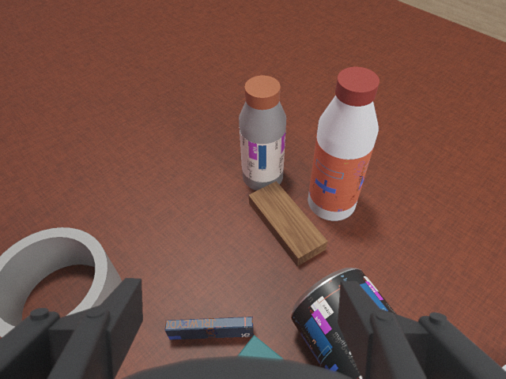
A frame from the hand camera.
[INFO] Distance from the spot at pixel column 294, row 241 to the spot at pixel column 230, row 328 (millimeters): 98 mm
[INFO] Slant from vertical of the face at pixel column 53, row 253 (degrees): 0 deg
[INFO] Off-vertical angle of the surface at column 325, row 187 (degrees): 0 deg
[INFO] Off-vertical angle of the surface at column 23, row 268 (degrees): 0 deg
